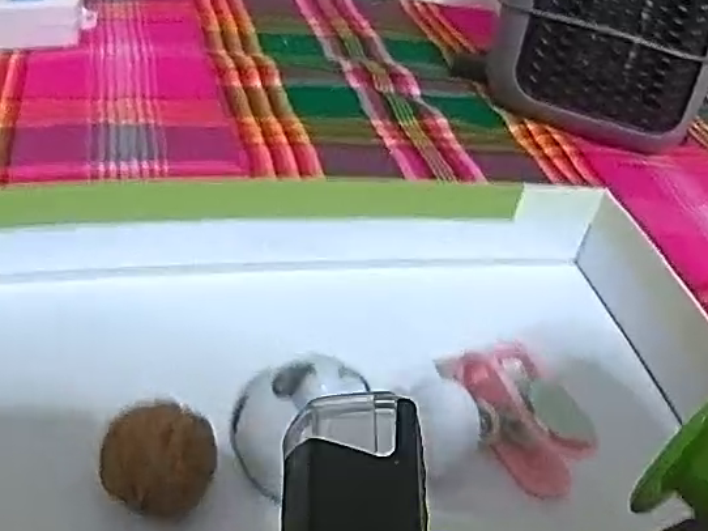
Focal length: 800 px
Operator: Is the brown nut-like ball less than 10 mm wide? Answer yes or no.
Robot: No.
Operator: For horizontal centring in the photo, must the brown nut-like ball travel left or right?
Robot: Right.
